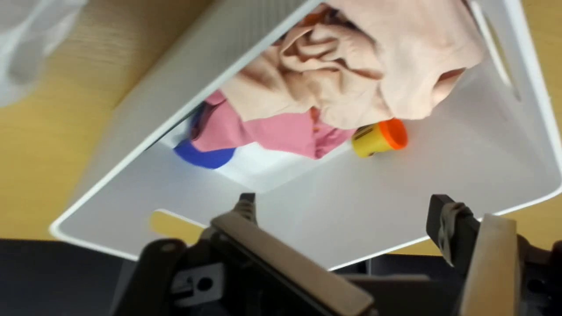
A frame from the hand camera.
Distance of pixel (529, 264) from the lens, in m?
0.093 m
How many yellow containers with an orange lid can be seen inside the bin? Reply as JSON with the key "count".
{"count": 1}
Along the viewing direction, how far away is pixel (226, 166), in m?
0.493 m
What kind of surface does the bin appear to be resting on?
A light wooden surface
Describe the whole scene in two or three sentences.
A white plastic bin with cut-out handles stands on a wooden surface, seen from above at an angle. Inside are crumpled peach and pink fabrics, a small yellow container with an orange lid, and a blue object partly hidden by the fabric. Dark gripper parts show along the bottom of the view.
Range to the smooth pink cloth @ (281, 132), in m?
0.389 m
